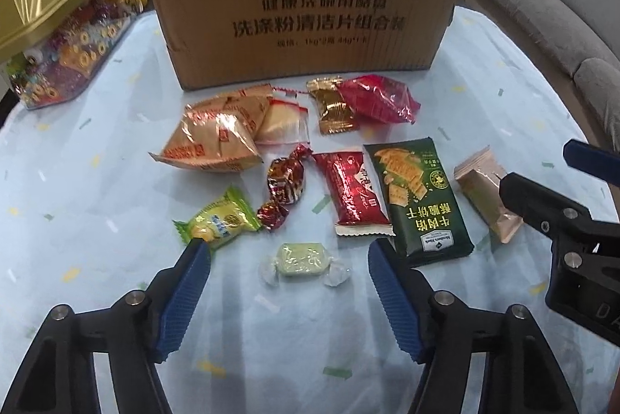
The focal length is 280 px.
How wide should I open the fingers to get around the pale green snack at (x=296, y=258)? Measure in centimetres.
1.7 cm
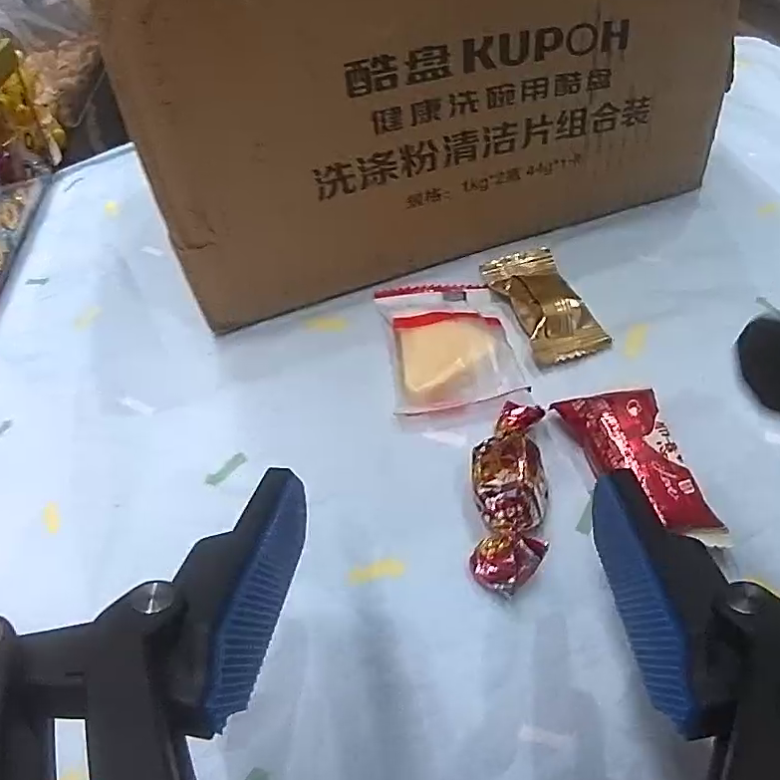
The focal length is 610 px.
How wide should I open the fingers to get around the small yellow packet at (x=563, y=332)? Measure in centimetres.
2.2 cm
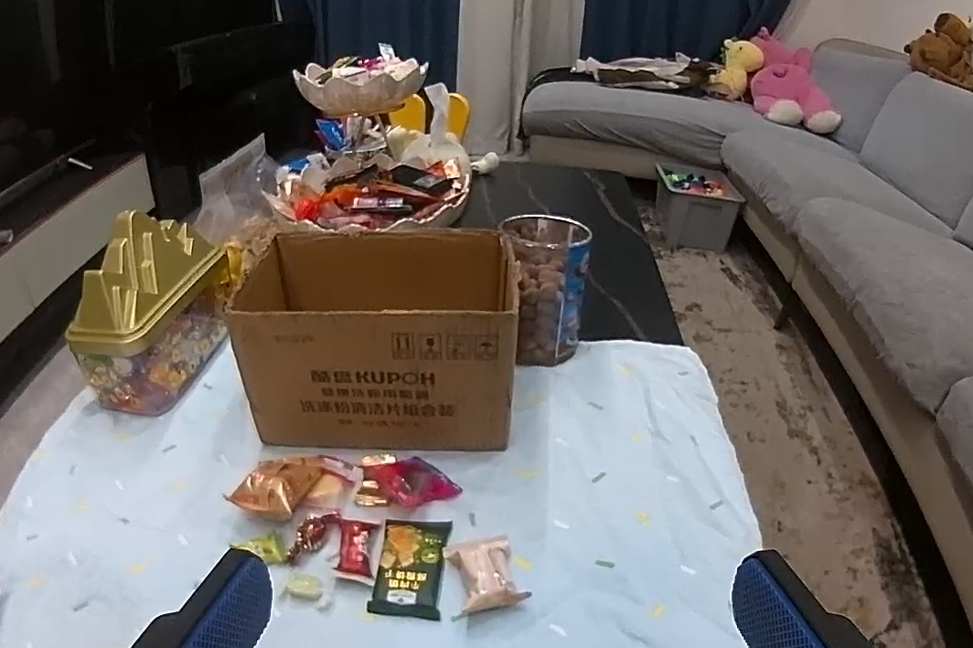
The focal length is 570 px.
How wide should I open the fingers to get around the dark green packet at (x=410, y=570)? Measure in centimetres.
4.8 cm
